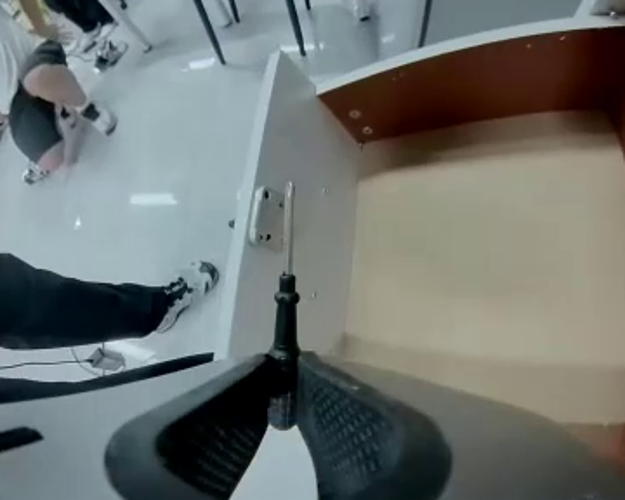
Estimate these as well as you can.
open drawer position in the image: (478,91)
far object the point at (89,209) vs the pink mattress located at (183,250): Can't see any pink mattress.
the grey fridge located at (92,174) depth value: No grey fridge visible.
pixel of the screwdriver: (283,335)
